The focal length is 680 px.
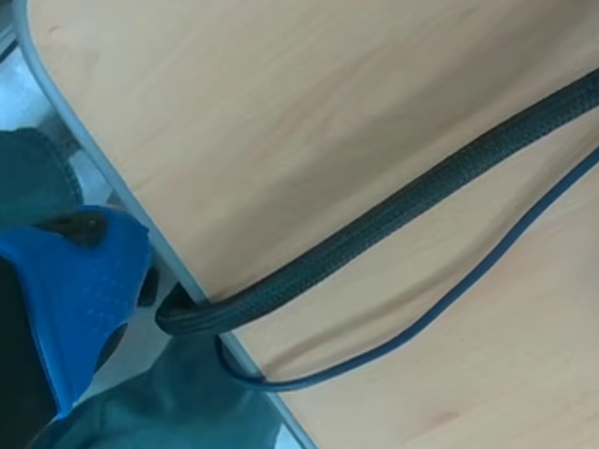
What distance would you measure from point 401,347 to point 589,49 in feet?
0.547

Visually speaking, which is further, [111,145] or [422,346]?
[422,346]

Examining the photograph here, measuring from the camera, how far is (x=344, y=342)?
339 mm

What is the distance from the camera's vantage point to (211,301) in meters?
0.332

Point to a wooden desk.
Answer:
(366, 6)

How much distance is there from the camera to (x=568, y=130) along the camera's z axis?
0.295 m

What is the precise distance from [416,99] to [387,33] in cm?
3.1

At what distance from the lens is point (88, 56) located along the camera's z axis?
29.0 centimetres

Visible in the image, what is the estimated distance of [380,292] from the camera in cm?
32.8

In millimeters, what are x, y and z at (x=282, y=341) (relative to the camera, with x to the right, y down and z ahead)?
(-8, 58, 340)

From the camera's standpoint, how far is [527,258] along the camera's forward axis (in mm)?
319

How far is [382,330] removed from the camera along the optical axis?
0.336m

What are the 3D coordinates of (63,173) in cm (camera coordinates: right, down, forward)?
(-31.3, -6.8, 92.8)

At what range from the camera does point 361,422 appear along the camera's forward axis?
357mm

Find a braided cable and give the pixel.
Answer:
(487, 154)

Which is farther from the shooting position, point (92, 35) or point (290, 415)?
point (290, 415)

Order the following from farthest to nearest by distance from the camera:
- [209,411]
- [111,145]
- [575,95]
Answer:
[209,411] → [111,145] → [575,95]

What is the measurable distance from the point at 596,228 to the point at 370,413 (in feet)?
0.486

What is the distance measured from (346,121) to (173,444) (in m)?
0.451
